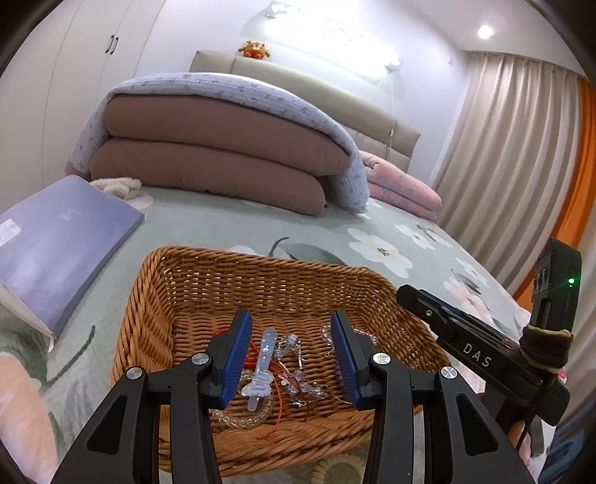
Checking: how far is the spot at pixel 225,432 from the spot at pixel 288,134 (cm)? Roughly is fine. 55 cm
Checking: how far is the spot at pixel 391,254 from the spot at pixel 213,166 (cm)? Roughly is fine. 48 cm
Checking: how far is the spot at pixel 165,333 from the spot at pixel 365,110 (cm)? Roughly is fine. 183 cm
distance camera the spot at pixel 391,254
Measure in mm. 563 mm
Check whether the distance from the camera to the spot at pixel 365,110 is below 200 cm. yes
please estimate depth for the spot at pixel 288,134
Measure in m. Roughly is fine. 0.49 m
